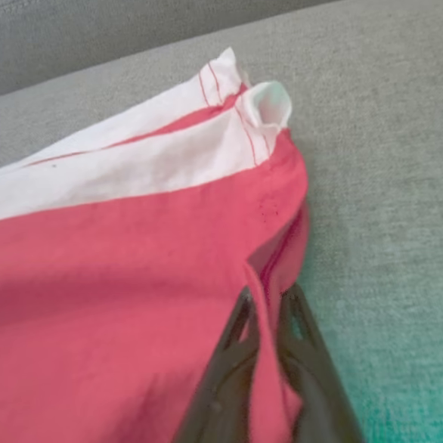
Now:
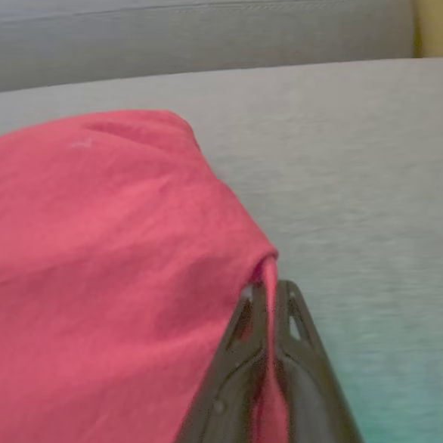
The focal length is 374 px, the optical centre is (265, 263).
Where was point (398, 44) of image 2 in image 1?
out of view
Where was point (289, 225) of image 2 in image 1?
out of view
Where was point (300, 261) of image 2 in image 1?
out of view
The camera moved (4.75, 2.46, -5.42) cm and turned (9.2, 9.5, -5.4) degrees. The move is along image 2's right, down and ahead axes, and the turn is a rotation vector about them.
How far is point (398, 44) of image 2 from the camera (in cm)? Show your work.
Same point in image 1: out of view, so can't triangulate
Depth by eye ≈ 37.5 cm
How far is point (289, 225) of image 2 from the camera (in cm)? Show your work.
Same point in image 1: out of view, so can't triangulate
Depth by eye ≈ 16.0 cm
